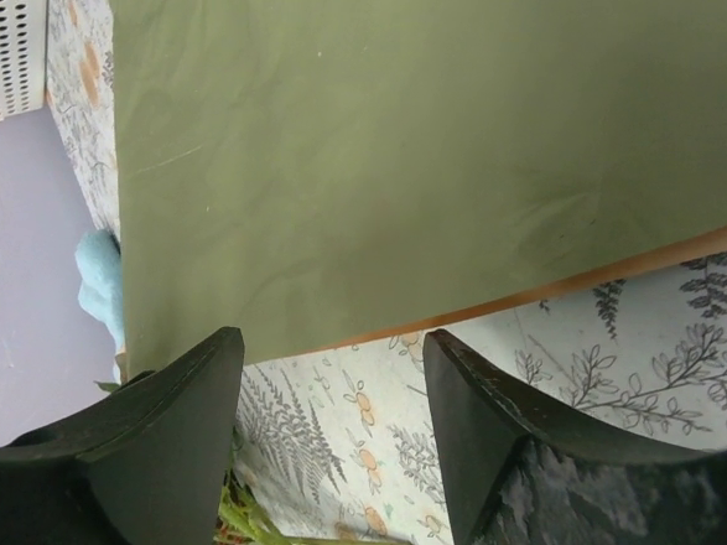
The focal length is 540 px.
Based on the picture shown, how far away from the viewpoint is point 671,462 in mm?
43

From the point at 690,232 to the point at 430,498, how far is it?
160 mm

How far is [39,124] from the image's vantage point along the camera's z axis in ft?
2.154

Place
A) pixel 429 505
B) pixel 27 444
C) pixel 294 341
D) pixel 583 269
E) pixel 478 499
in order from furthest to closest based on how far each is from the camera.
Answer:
pixel 429 505
pixel 294 341
pixel 583 269
pixel 478 499
pixel 27 444

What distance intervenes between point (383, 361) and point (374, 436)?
1.89 inches

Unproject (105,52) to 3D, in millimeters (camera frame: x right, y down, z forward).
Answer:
(-181, -154, 365)

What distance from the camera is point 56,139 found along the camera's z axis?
2.183 ft

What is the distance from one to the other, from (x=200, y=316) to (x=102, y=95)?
0.282 m

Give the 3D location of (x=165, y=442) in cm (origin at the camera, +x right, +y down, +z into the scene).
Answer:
(-3.2, 2.7, 8.3)

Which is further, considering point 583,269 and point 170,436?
point 583,269

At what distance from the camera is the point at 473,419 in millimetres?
100

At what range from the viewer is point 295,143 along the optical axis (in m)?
0.194

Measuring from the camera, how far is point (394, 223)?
163 mm

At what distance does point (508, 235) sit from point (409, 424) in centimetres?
10.7

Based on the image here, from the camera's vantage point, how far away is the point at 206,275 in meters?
0.226

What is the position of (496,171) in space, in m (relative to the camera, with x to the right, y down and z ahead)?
(0.032, -0.025, 0.134)

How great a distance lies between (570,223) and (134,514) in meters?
0.102

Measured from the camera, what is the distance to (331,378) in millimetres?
257

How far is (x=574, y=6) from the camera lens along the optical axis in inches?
4.24

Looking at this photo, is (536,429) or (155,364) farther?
(155,364)

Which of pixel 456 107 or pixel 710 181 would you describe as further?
pixel 456 107

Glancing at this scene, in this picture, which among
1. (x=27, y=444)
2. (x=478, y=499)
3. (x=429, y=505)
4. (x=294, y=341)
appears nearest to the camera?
(x=27, y=444)

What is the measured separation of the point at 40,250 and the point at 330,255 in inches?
24.57
